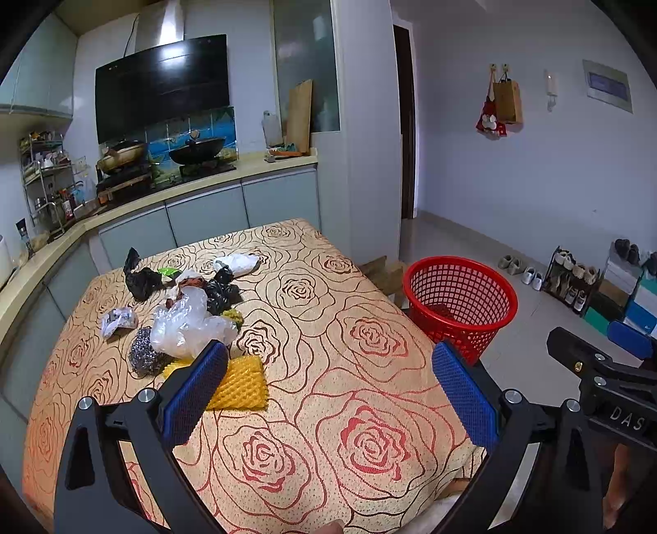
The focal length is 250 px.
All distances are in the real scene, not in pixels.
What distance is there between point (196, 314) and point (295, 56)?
1.459m

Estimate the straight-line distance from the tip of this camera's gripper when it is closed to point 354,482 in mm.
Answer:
141

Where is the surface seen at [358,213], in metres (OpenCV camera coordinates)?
(0.135, -0.267, 1.105)

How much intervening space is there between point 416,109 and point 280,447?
2604mm

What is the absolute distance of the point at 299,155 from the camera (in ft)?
3.839

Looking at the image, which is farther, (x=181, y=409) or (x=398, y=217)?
(x=398, y=217)

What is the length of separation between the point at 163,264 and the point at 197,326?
39.6 cm

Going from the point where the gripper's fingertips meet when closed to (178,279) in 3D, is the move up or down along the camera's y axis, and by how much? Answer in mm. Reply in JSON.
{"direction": "up", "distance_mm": 25}

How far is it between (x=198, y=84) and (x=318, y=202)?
41.35 inches

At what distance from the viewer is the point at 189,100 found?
1.048 metres

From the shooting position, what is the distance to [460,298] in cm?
47.7

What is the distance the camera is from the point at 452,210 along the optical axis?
2.103 m

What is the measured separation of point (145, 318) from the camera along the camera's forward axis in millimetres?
348

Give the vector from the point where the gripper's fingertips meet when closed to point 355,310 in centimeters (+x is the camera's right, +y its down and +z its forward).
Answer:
(3.8, 1.7, 21.7)

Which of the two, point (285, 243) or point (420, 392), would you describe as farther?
point (285, 243)

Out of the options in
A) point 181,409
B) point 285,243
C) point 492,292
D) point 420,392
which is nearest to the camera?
point 181,409

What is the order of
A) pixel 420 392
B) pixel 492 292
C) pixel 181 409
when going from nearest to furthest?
pixel 181 409 < pixel 420 392 < pixel 492 292

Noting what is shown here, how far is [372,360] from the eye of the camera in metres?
0.270

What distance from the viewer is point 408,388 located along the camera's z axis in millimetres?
234

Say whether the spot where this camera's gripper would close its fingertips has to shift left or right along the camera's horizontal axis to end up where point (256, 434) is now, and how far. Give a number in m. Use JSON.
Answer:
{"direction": "left", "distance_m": 0.067}

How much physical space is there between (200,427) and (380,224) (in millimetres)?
1145

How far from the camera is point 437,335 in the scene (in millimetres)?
340

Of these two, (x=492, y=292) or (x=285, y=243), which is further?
(x=285, y=243)

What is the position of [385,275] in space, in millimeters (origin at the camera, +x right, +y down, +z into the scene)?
(278, 13, 1200)

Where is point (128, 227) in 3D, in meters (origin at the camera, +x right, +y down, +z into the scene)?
(-0.877, -0.199, 0.844)

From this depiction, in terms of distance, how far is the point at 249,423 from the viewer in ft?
0.684

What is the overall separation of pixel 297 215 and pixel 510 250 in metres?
1.692
